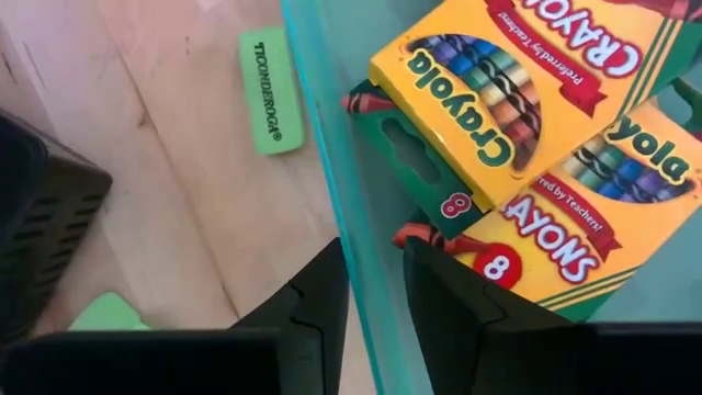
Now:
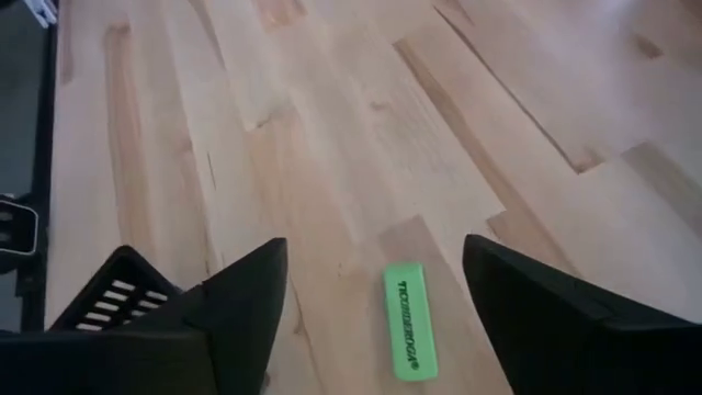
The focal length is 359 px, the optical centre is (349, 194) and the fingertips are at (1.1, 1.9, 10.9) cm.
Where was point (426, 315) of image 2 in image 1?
[288, 82]
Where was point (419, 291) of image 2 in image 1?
[281, 54]
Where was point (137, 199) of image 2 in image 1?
out of view
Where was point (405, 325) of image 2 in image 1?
[264, 93]
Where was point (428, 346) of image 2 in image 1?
[291, 113]
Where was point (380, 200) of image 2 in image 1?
out of view
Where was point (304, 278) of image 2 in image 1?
[143, 65]
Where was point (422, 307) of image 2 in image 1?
[285, 73]
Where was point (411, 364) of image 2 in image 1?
[273, 135]
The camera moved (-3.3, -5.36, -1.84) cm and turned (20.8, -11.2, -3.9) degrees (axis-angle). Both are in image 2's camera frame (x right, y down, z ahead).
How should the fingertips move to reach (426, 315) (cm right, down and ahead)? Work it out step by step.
In image 1: (288, 82)
Lens distortion: small
Without the rotation = (288, 82) rotated by (-20.8, 11.2, 3.9) degrees = (364, 215)
Disparity in y = 215 - 315 = -100 px
Pixels from centre = 215 - 194 = 21 px
Depth = (focal length * move down - pixels from centre * move ahead) / disparity = (359 * (-5.36) - 21 * (-1.84)) / (-100) = (-1924.24 - (-38.64)) / (-100) = -1885.6 / (-100) = 18.9 cm
Right of the camera = (x - centre x) * depth / focal length = (426 - 349) * 18.9 / 359 = 4.1 cm
Down from the camera = (y - centre y) * depth / focal length = (315 - 194) * 18.9 / 359 = 6.4 cm
From the fingertips = (right, down, depth) - fingertips = (4.1, 6.4, 18.9) - (1.1, 1.9, 10.9) = (3.0, 4.5, 8.0) cm
Would closing now pinch that exact spot? no
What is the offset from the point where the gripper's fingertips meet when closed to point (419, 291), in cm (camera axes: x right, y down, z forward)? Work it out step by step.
In image 1: (281, 54)
Lens distortion: small
Without the rotation = (281, 54) rotated by (-20.8, 11.2, 3.9) degrees = (359, 191)
Disparity in y = 191 - 291 = -100 px
Pixels from centre = 191 - 194 = -3 px
Depth = (focal length * move down - pixels from centre * move ahead) / disparity = (359 * (-5.36) - (-3) * (-1.84)) / (-100) = (-1924.24 - 5.52) / (-100) = -1929.76 / (-100) = 19.3 cm
Right of the camera = (x - centre x) * depth / focal length = (419 - 349) * 19.3 / 359 = 3.8 cm
Down from the camera = (y - centre y) * depth / focal length = (291 - 194) * 19.3 / 359 = 5.2 cm
From the fingertips = (right, down, depth) - fingertips = (3.8, 5.2, 19.3) - (1.1, 1.9, 10.9) = (2.7, 3.3, 8.4) cm
Would closing now pinch that exact spot? no
